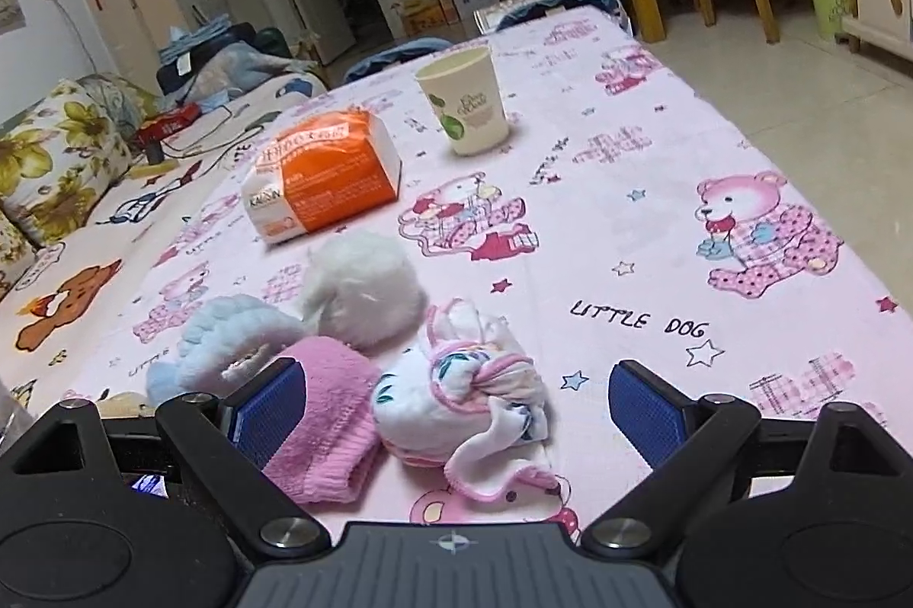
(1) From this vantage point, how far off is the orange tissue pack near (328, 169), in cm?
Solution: 41.2
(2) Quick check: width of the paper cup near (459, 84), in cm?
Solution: 5.3
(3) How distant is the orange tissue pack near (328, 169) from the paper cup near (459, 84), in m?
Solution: 0.118
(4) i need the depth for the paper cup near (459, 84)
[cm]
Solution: 42.1
